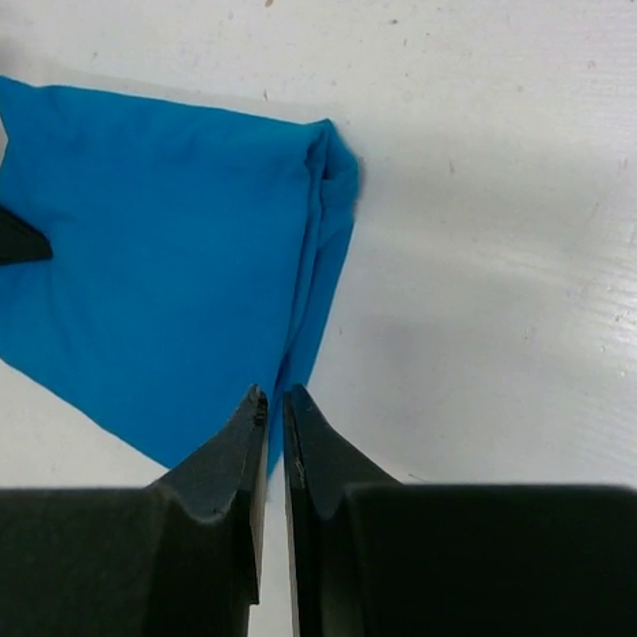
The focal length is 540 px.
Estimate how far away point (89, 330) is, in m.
0.337
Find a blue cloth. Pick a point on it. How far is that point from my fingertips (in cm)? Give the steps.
Where the fingertips would meet: at (272, 397), depth: about 14.9 cm
Blue cloth: at (195, 224), depth: about 29.3 cm
Forward = object depth - fingertip depth = 29.3 - 14.9 = 14.4 cm
Right of the fingertips: about -4.4 cm
Down from the fingertips: about -7.2 cm
Straight-line distance = sqrt(forward^2 + right^2 + down^2) = sqrt(14.4^2 + (-4.4)^2 + (-7.2)^2) = 16.7 cm
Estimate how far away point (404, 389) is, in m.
0.263
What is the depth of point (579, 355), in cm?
22.5
